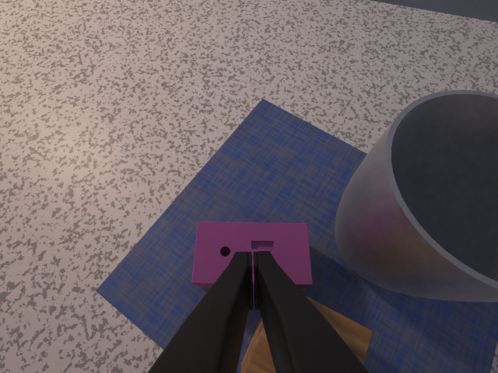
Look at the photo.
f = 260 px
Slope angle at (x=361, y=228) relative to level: 87 degrees
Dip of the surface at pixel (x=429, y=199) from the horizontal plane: 79 degrees
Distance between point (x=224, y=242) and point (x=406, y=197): 14 centimetres
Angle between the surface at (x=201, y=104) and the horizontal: 0 degrees
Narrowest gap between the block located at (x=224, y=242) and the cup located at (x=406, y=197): 2 centimetres
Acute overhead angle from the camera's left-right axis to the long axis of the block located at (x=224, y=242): 1 degree
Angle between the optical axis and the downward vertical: 25 degrees
